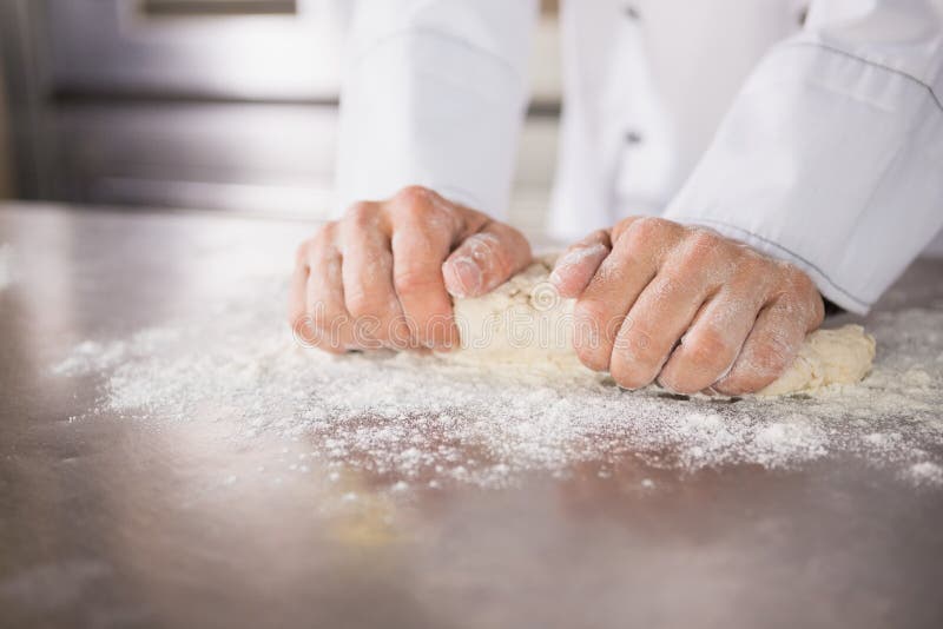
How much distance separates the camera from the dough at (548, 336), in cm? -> The depth is 43.5 cm.
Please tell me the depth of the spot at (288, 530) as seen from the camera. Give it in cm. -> It's roughly 31.3 cm from the lens.
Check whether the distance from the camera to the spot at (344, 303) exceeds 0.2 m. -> yes
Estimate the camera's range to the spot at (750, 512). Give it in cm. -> Somewhere near 32.1 cm.
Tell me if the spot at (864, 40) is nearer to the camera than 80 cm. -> yes
